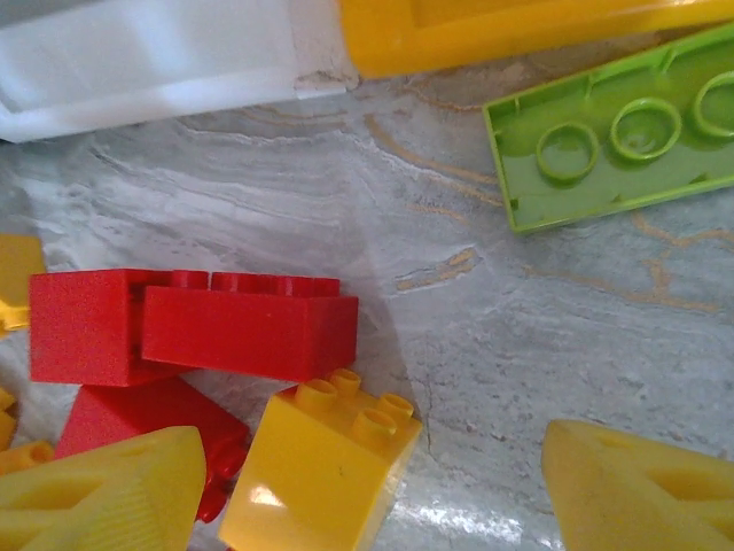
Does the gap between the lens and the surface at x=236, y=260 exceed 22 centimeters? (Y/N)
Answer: N
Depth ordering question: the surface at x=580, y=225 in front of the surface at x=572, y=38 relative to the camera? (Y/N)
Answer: N
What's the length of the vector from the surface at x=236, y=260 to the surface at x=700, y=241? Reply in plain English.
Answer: I get 12.6 centimeters.
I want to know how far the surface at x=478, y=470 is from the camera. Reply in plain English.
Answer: Looks like 11.7 centimeters.
